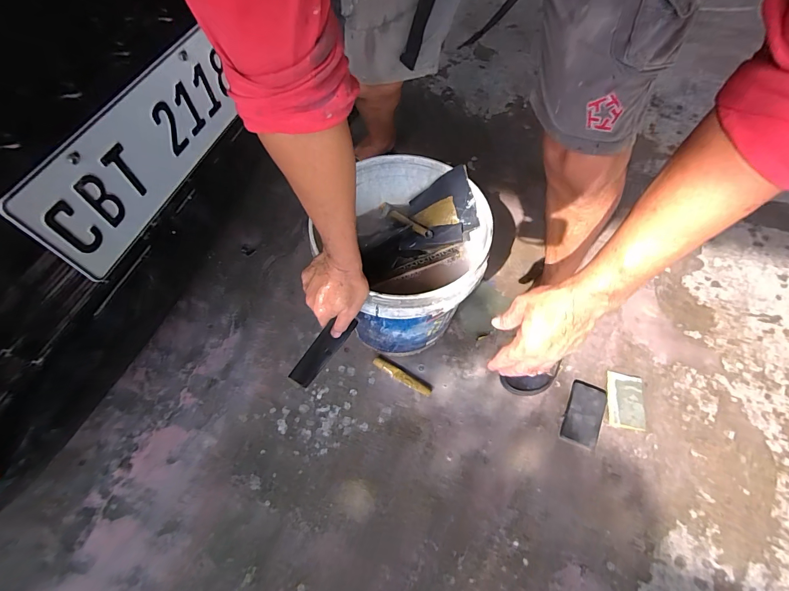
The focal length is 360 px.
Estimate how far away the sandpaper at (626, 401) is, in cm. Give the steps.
Endpoints: (624, 374), (627, 429)
Physical size: about 11.8 cm
Size in pixels = sqrt((627 - 624)^2 + (429 - 374)^2) = 55 px
Distance from the camera = focal length * physical size / size in pixels = 360 * 11.8 / 55 = 77.2 cm
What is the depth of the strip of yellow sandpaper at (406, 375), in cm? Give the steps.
Endpoints: (374, 358), (431, 393)
Physical size: about 14.7 cm
Size in pixels = sqrt((431 - 374)^2 + (393 - 358)^2) = 67 px
Distance from the camera = focal length * physical size / size in pixels = 360 * 14.7 / 67 = 79.0 cm
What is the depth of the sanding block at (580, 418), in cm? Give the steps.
Endpoints: (593, 385), (576, 444)
Physical size: about 12.8 cm
Size in pixels = sqrt((593 - 576)^2 + (444 - 385)^2) = 61 px
Distance from the camera = focal length * physical size / size in pixels = 360 * 12.8 / 61 = 75.5 cm
